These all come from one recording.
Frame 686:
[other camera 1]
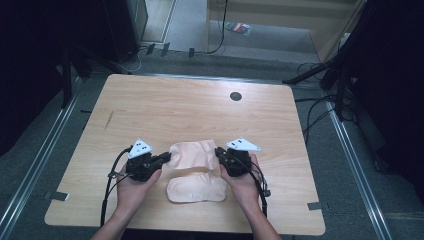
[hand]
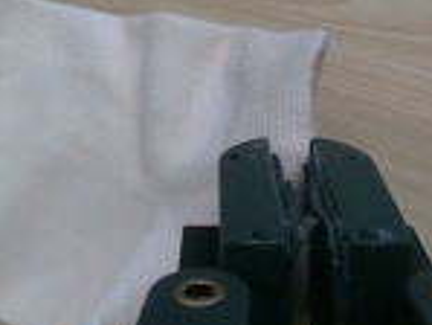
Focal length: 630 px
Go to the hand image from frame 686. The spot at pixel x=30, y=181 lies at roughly 14.1 centimetres from the camera.
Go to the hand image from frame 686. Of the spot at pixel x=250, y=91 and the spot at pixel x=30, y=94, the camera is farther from the spot at pixel x=30, y=94.
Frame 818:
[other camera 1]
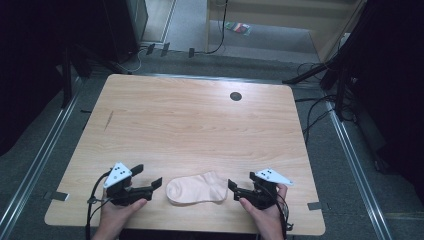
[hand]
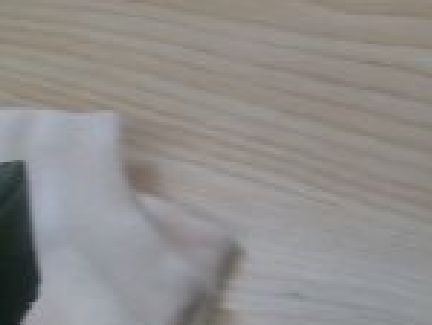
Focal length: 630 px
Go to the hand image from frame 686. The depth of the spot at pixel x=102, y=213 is 13.0 centimetres.
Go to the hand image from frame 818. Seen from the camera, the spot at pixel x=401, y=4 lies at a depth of 18.9 centimetres.
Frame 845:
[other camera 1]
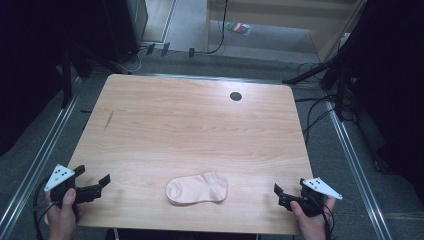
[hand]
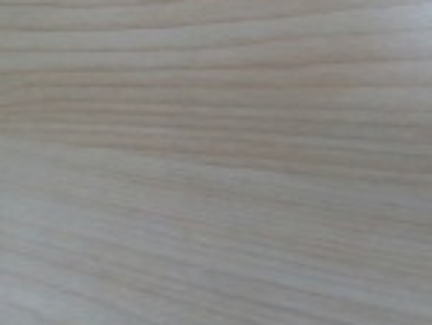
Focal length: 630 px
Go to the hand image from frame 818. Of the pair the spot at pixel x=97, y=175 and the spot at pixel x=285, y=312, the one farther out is the spot at pixel x=97, y=175.
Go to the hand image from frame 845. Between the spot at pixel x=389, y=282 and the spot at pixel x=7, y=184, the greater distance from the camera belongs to the spot at pixel x=7, y=184.
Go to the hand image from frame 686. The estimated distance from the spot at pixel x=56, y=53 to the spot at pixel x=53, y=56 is 0.1 centimetres.
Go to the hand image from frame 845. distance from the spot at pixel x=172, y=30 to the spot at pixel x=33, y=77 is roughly 4.1 centimetres
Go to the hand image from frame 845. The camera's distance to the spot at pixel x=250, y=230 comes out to 13.6 centimetres.
